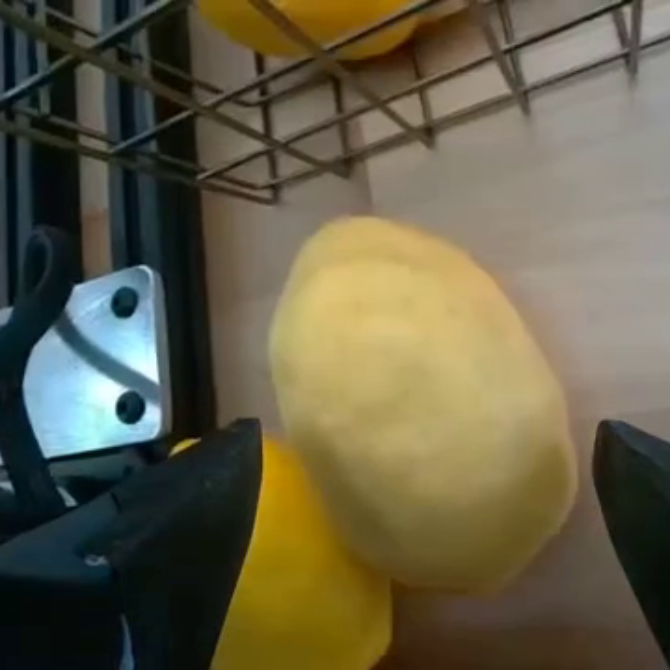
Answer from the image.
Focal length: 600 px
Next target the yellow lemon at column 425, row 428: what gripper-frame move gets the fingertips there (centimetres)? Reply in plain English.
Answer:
I'd say 0.4 cm to the right, 0.0 cm up and 0.6 cm forward.
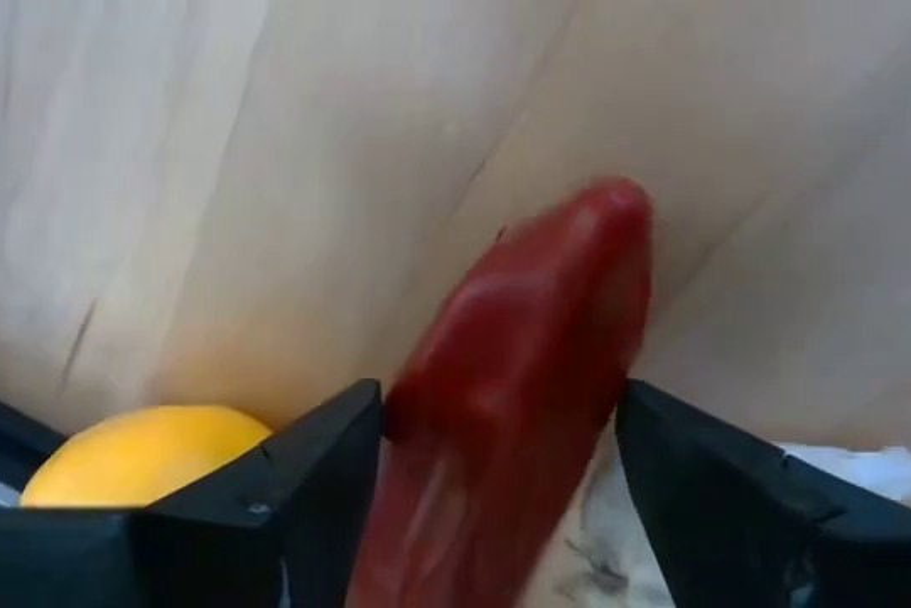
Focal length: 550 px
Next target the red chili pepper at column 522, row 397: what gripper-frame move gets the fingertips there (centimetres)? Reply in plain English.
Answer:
I'd say 0.5 cm to the right, 0.9 cm up and 1.3 cm back.
